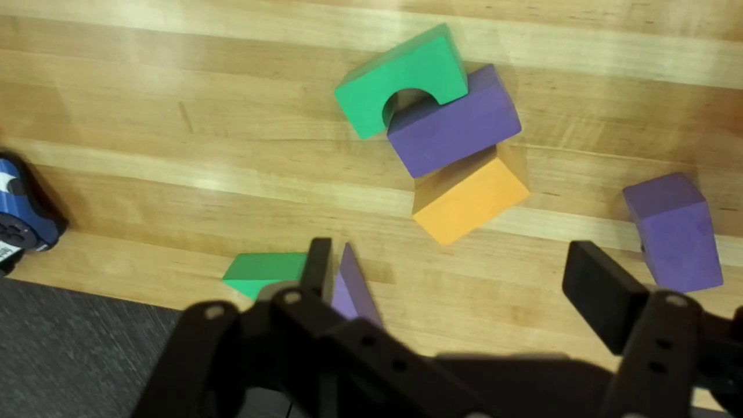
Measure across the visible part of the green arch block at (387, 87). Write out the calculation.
True span ≈ 7.7 cm
Edges: (341, 108), (460, 57)
Span in the image = √((460 − 341)² + (108 − 57)²) = 129 px
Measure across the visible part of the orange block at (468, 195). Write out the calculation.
True span ≈ 8.2 cm
Edges: (414, 219), (525, 171)
Span in the image = √((525 − 414)² + (219 − 171)²) = 121 px
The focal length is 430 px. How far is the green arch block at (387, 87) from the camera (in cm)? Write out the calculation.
Depth = focal length × true span / span in the image = 430 × 7.7 / 129 = 25.7 cm
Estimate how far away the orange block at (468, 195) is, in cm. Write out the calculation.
Depth = focal length × true span / span in the image = 430 × 8.2 / 121 = 29.1 cm
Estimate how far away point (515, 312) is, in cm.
38.8
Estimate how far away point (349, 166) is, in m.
0.335
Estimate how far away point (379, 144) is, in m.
0.320
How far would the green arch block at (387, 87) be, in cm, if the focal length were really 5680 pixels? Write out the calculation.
Depth = focal length × true span / span in the image = 5680 × 7.7 / 129 = 339.0 cm
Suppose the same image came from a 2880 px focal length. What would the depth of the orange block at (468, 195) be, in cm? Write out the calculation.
Depth = focal length × true span / span in the image = 2880 × 8.2 / 121 = 195.2 cm
